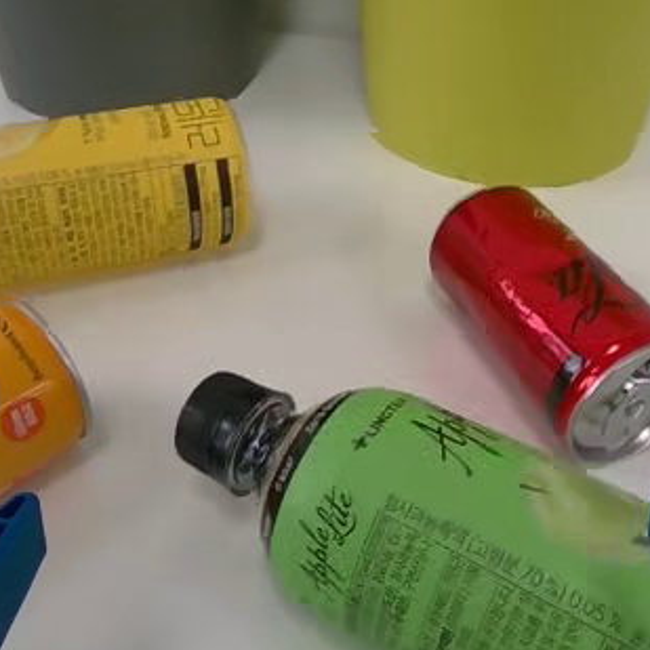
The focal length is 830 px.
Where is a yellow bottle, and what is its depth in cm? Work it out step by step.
Location: (45, 200)
Edges: (31, 124), (53, 285)
Size in pixels = sqrt((53 - 31)^2 + (285 - 124)^2) = 162 px
Actual size ≈ 6.6 cm
Depth = focal length * actual size / size in pixels = 830 * 6.6 / 162 = 33.8 cm
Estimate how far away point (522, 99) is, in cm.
39.6
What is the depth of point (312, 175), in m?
0.43
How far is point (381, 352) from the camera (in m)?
0.32
